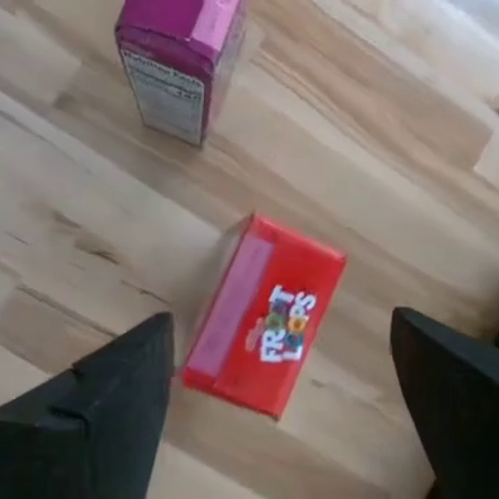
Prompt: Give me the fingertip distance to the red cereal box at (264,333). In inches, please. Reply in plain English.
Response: The red cereal box at (264,333) is located 3.0 inches from the end effector's fingertips.

